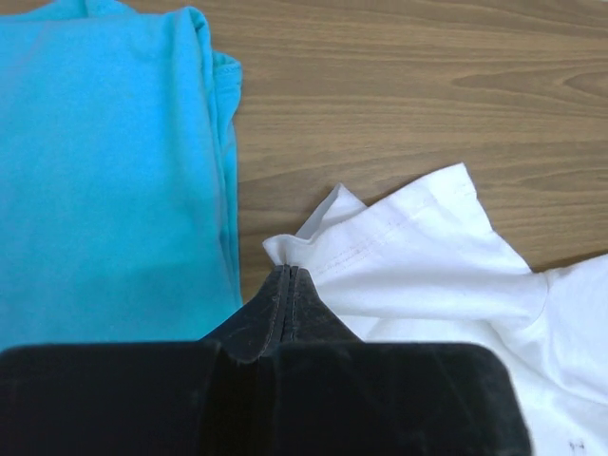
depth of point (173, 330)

~18.7 cm

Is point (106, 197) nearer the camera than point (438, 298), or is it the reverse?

point (106, 197)

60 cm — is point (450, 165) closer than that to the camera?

yes

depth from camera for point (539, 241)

~27.0 cm

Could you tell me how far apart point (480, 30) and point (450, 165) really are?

~9.9 cm

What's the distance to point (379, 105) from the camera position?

~23.7 cm

